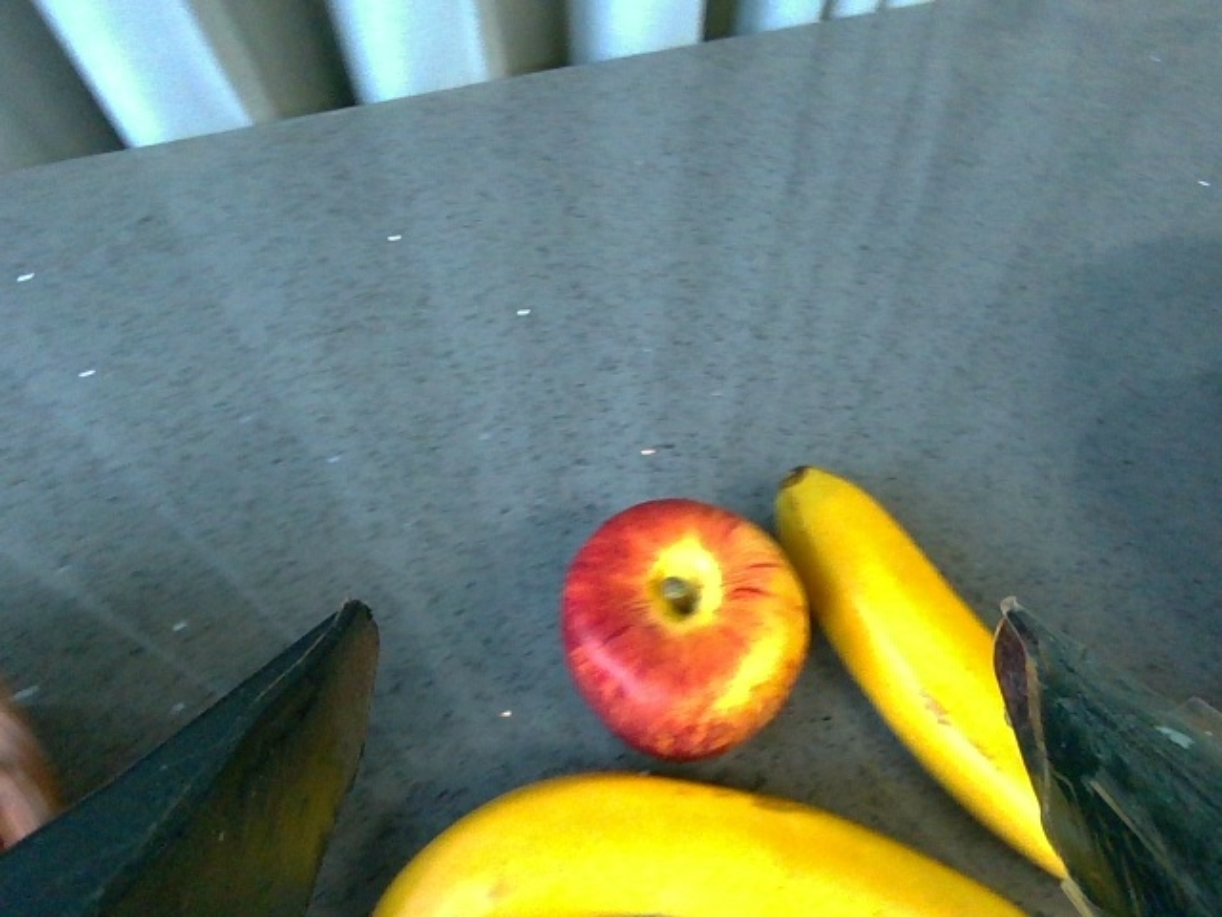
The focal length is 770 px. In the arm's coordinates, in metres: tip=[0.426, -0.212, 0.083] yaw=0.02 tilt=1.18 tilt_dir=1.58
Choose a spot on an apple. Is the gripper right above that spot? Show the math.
Apple: pixel (684, 619)
Spot straight below the gripper: (621, 827)
Gap right in the picture ~ 0.015 m
Gap up in the picture ~ 0.047 m
Picture right, in the arm's axes = (cos(yaw), sin(yaw)) = (cos(0.02), sin(0.02)) = (1.000, 0.020)
Picture up, in the arm's axes = (-sin(yaw), cos(yaw)) = (-0.020, 1.000)
Move = gap right * picture right + gap up * picture up = 0.015 * (1.000, 0.020) + 0.047 * (-0.020, 1.000) = (0.014, 0.047) m
Target = tip + move = (0.426, -0.212) + (0.014, 0.047) = (0.440, -0.165) m
Distance to move = sqrt(0.014**2 + 0.047**2) = 0.049 m
Lined up (within 0.02 m)? 0.049 >= 0.02, so no
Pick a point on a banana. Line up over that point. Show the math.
Banana: pixel (905, 635)
Spot straight below the gripper: (621, 827)
Gap right in the picture ~ 0.083 m
Gap up in the picture ~ 0.052 m
Picture right, in the arm's axes = (cos(yaw), sin(yaw)) = (cos(0.02), sin(0.02)) = (1.000, 0.020)
Picture up, in the arm's axes = (-sin(yaw), cos(yaw)) = (-0.020, 1.000)
Move = gap right * picture right + gap up * picture up = 0.083 * (1.000, 0.020) + 0.052 * (-0.020, 1.000) = (0.082, 0.054) m
Target = tip + move = (0.426, -0.212) + (0.082, 0.054) = (0.508, -0.158) m
Distance to move = sqrt(0.082**2 + 0.054**2) = 0.098 m
Lined up to begin with (within 0.02 m)? 0.098 >= 0.02, so no
